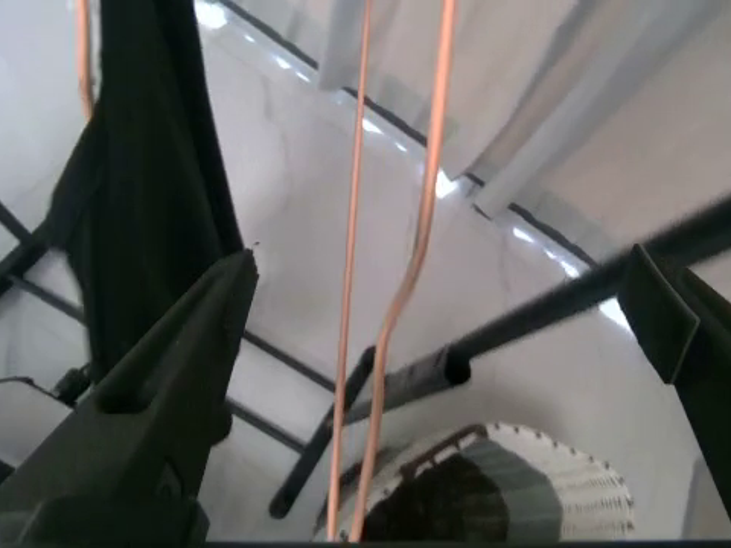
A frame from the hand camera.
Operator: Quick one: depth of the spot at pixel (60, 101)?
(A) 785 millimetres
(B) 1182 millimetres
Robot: B
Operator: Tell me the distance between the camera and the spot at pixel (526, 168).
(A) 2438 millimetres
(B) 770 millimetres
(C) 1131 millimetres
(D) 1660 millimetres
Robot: C
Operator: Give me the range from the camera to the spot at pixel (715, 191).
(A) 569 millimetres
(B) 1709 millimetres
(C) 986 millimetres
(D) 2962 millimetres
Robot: C
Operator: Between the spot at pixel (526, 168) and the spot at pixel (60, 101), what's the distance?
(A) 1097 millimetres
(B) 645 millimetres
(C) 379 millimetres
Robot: A
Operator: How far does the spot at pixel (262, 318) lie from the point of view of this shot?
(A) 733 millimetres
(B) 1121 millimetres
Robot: B
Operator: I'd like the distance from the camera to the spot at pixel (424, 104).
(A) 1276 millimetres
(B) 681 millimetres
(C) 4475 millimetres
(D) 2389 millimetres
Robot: A
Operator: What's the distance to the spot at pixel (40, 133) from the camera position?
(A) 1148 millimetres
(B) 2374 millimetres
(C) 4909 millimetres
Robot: A
